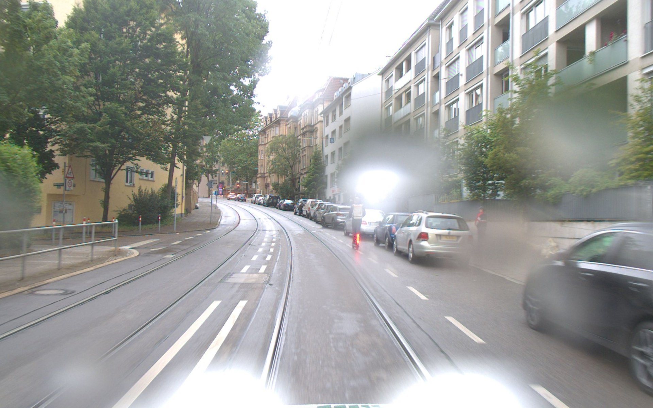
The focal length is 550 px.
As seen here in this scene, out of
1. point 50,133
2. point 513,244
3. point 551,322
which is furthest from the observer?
point 50,133

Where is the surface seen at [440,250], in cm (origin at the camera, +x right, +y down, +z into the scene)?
(300, 131, 1520)

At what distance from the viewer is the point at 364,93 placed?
218 ft

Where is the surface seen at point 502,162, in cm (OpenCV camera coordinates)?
(626, -133, 2015)

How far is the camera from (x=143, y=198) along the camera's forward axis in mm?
34772

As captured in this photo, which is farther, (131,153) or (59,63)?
(131,153)

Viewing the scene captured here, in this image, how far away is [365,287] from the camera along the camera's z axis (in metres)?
10.5

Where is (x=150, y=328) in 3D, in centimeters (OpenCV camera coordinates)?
(-224, 150, 678)

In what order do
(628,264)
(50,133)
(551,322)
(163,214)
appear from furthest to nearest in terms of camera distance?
1. (163,214)
2. (50,133)
3. (551,322)
4. (628,264)

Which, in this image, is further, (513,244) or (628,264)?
(513,244)

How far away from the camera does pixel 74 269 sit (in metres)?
12.3

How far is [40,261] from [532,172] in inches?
628

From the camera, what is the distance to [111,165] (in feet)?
104

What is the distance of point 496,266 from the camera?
51.3 ft

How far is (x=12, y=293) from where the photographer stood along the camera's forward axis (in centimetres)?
892

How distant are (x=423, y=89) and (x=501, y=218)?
83.2 ft

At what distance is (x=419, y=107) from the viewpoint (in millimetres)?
46935

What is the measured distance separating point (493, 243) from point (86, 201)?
24.7 metres

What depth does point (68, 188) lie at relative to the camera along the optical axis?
29.3 meters

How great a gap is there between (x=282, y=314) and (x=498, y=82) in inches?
1112

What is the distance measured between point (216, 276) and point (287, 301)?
139 inches

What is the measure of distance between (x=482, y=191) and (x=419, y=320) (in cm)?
1612

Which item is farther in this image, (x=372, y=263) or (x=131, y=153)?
(x=131, y=153)
